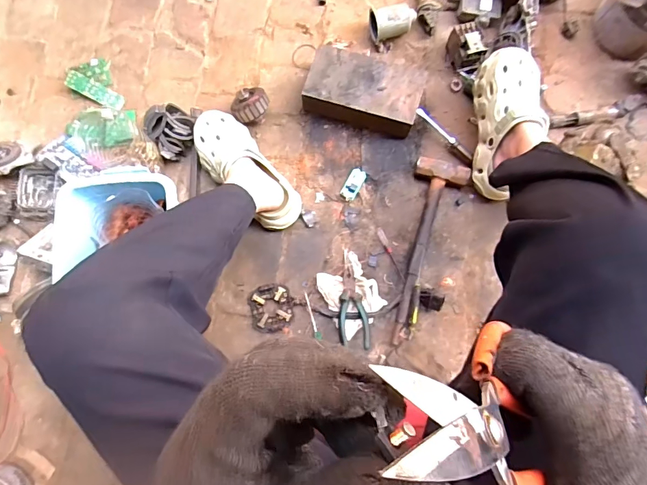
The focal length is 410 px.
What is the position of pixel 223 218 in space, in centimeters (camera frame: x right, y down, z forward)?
(-15.0, -3.6, 59.9)

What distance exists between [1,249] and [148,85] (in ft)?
1.430

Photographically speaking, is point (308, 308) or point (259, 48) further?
point (259, 48)

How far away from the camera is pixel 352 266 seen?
77.7cm

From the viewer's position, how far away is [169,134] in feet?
2.545

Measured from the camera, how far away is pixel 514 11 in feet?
2.654

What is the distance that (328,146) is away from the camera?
816 millimetres

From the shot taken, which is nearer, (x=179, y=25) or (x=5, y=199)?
(x=5, y=199)

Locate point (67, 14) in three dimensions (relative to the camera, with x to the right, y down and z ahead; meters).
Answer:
(-0.551, -0.491, 0.856)

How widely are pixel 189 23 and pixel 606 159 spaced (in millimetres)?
827

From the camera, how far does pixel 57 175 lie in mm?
774

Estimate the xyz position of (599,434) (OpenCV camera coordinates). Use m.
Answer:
(0.121, 0.085, 0.184)

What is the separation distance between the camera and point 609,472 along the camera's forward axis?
183 millimetres

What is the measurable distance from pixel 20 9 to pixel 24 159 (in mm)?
353

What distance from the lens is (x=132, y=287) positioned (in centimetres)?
40.5

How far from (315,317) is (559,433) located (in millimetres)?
587

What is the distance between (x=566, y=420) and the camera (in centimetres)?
18.8

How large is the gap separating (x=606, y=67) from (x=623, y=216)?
25.38 inches

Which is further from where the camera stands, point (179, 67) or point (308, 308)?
point (179, 67)

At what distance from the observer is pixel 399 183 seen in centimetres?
80.4

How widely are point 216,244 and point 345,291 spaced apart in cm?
28.4
